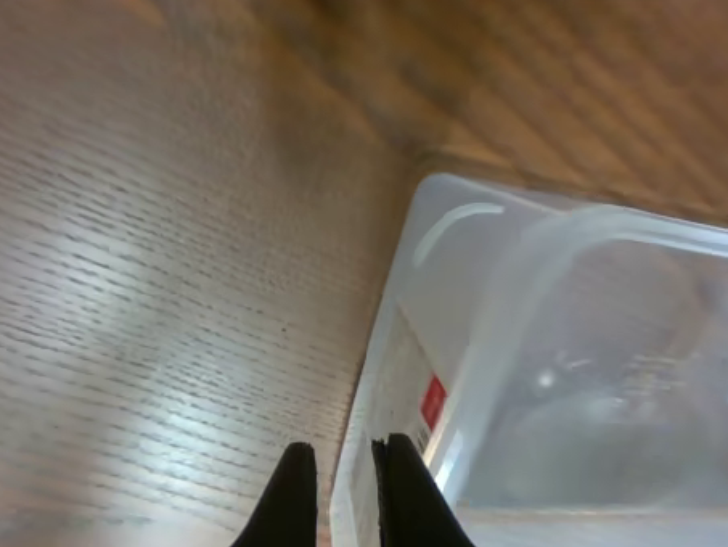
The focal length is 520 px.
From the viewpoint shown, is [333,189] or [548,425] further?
[548,425]

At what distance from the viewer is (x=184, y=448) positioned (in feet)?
0.686

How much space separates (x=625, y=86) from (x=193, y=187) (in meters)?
0.161

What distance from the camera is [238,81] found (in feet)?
0.540

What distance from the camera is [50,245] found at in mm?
170

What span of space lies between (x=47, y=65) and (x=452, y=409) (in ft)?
0.646

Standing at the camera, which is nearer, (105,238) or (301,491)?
(301,491)

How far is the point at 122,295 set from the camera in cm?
18.1

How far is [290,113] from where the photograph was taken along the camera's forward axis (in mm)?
171

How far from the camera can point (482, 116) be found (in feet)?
0.609

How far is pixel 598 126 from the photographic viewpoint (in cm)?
19.7

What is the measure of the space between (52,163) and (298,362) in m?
0.108

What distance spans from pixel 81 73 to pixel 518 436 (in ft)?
0.751

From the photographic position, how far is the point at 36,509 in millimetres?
205

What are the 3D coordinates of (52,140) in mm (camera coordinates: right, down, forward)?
(-95, -40, 159)

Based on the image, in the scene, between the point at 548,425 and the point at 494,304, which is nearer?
the point at 494,304

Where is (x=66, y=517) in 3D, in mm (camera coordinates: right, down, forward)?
(-120, 98, 209)
